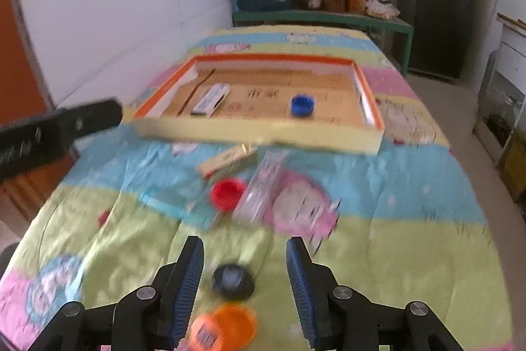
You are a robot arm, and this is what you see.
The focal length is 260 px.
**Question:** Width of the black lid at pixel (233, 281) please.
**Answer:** 3cm or so.

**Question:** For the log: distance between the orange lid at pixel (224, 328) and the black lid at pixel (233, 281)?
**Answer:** Close to 4cm.

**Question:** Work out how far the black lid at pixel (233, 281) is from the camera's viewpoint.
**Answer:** Estimated at 17cm.

